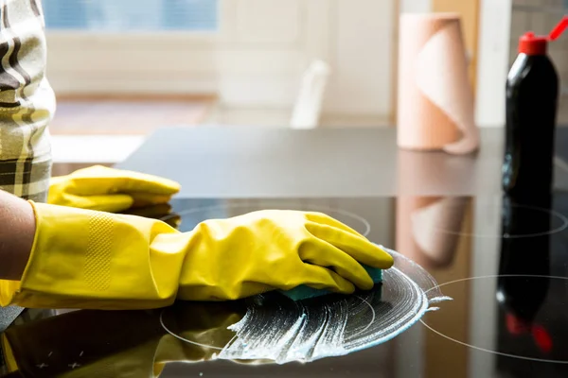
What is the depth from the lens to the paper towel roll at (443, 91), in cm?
126.9
